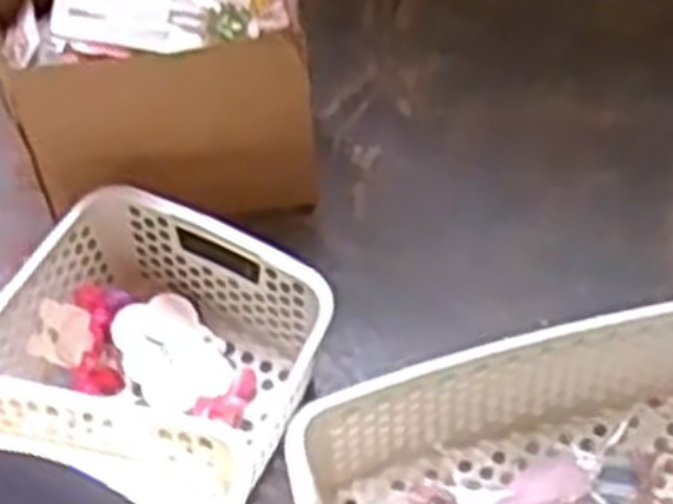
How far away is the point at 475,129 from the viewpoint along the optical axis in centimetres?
96.6

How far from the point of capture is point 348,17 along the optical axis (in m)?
1.02

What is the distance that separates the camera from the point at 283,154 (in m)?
0.88

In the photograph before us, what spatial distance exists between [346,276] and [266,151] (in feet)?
0.34

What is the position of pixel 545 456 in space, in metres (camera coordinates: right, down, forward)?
(0.134, 0.133, 0.822)

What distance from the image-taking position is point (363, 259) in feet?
2.92

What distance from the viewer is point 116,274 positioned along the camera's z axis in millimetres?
872

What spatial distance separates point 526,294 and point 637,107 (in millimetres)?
183

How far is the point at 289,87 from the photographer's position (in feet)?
2.73

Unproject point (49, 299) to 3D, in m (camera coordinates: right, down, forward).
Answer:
(-0.190, 0.031, 0.827)

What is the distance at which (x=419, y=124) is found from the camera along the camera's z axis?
3.203 ft

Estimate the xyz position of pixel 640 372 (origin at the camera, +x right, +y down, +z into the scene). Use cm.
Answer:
(19.7, 8.0, 83.9)

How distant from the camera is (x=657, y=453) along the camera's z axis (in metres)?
0.82

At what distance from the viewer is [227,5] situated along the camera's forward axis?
82.3 centimetres
